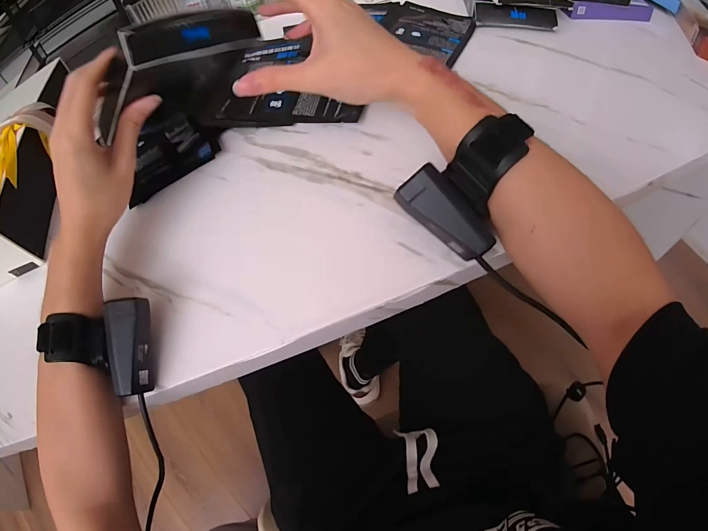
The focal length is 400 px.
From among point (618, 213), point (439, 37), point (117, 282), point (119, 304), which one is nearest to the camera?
point (618, 213)

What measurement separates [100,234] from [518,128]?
0.31 m

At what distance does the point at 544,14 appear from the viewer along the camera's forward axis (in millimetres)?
365

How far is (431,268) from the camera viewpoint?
0.912 ft

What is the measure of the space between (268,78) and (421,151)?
0.462ft

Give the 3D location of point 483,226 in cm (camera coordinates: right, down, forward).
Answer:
(8.5, -2.5, 25.0)

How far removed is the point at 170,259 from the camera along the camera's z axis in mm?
314

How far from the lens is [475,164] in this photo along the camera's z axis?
0.24 meters

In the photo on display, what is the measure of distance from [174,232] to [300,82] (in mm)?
170

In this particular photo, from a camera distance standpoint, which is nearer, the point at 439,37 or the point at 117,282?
the point at 117,282

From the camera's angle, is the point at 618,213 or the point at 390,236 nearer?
the point at 618,213

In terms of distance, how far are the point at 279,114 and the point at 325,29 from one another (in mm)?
136

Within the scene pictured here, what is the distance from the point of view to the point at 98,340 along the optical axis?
0.798ft

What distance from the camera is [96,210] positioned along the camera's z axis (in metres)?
0.25

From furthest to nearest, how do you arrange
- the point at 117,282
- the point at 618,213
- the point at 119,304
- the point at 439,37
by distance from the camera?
the point at 439,37, the point at 117,282, the point at 119,304, the point at 618,213

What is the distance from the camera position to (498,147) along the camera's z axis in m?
0.23

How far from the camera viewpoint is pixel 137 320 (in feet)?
0.82

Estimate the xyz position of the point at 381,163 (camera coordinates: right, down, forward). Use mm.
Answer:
(22, -86, 324)

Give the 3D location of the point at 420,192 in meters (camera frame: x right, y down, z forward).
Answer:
(0.043, -0.047, 0.252)

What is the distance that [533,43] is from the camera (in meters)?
0.37

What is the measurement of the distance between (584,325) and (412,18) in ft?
1.27

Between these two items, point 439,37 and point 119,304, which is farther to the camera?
point 439,37

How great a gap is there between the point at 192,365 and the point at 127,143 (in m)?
0.17
